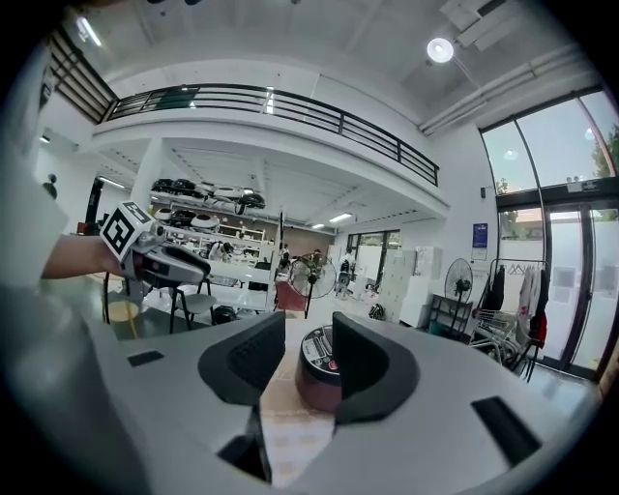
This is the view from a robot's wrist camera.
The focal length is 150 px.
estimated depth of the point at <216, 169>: 2.826 m
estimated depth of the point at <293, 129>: 1.584 m
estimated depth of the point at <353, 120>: 2.167 m
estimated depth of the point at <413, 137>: 2.706 m
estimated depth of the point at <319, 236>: 5.981 m
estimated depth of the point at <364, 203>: 3.683 m
